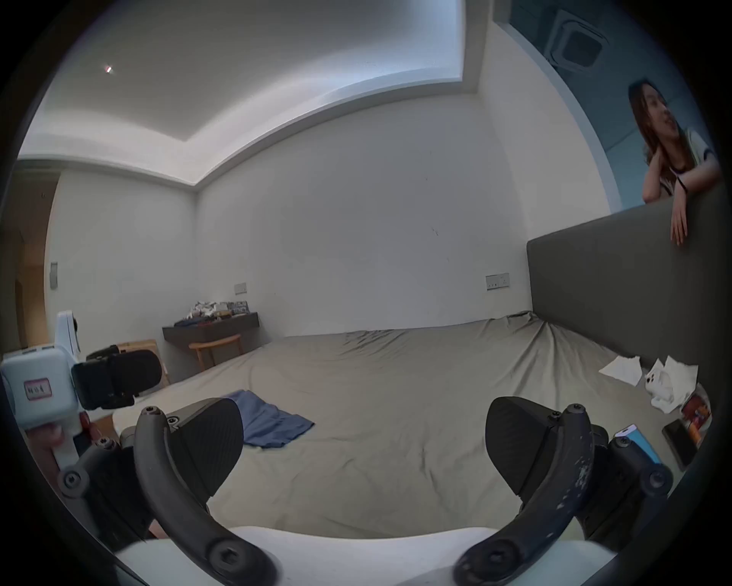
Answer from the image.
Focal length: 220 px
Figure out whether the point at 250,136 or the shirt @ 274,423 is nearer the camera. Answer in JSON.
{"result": "shirt @ 274,423"}
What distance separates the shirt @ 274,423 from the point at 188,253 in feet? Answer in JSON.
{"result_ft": 8.1}
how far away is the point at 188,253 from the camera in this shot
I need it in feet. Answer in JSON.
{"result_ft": 6.4}
